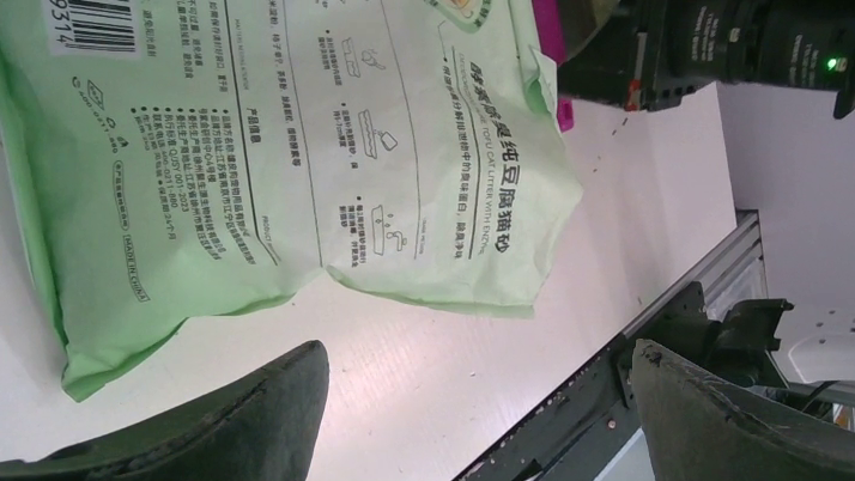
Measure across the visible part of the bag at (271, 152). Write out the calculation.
True size ≈ 27.7 cm
Endpoints: (17, 201), (554, 98)
Size in pixels = √((554 - 17)² + (201 - 98)²) = 547 px
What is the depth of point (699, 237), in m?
0.690
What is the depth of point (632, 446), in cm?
60.2
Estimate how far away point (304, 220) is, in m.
0.228
